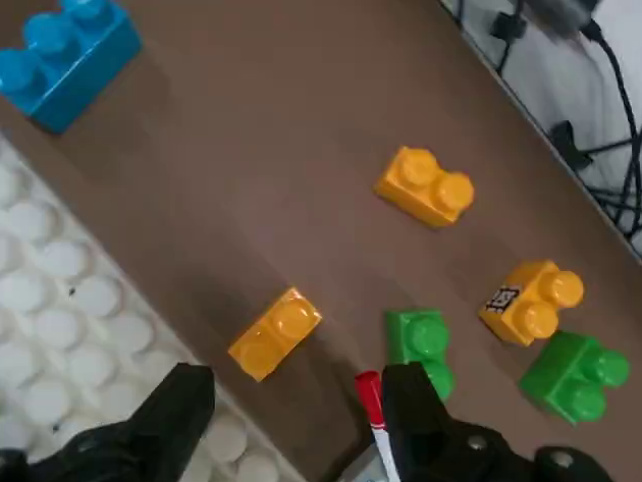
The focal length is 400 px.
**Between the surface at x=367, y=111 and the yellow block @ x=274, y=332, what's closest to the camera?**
The yellow block @ x=274, y=332.

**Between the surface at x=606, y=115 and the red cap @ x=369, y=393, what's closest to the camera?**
The red cap @ x=369, y=393.

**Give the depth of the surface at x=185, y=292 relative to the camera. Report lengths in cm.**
29.6 cm.

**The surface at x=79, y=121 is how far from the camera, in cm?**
29.6 cm.

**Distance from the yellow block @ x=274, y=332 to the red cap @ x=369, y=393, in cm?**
7.4 cm.

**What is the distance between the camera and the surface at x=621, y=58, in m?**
0.375 m.

